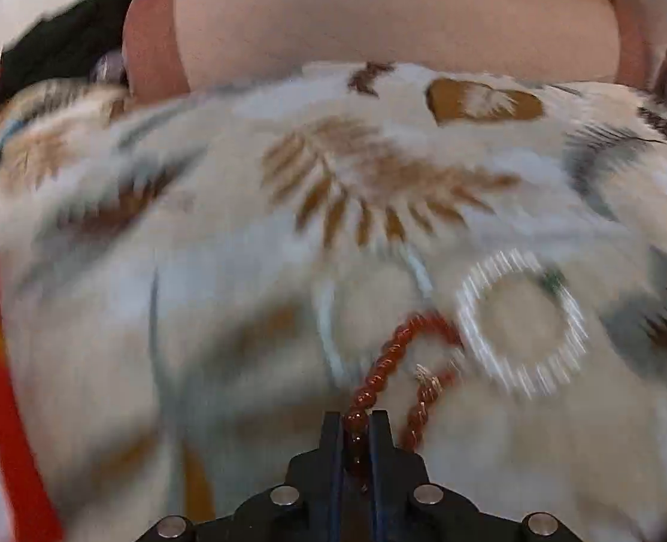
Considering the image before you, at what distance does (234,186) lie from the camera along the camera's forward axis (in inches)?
8.52

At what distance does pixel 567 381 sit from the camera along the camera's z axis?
12.5cm

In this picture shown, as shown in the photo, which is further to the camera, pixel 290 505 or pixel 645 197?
pixel 645 197

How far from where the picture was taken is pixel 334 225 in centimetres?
18.9

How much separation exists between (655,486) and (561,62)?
0.538 meters

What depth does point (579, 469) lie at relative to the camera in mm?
100

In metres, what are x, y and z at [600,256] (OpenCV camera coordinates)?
(0.150, -0.014, 0.169)

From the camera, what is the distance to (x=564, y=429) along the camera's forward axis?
0.367 ft

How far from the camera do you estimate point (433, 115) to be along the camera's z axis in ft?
0.890

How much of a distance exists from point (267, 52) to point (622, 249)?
42.8 cm

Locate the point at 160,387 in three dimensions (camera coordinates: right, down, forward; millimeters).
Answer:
(-69, 44, 129)

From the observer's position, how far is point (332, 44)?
398mm

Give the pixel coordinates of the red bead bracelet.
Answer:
(396, 358)

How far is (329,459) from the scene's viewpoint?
0.089 metres

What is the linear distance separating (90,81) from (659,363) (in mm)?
681

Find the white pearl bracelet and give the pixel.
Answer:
(518, 325)

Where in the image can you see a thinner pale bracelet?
(327,334)

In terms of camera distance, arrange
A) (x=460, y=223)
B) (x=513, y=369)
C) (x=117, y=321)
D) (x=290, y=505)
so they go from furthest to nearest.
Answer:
(x=460, y=223) → (x=117, y=321) → (x=513, y=369) → (x=290, y=505)

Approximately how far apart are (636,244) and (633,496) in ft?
0.523

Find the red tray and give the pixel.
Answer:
(6, 406)

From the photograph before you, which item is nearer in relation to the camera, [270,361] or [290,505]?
[290,505]
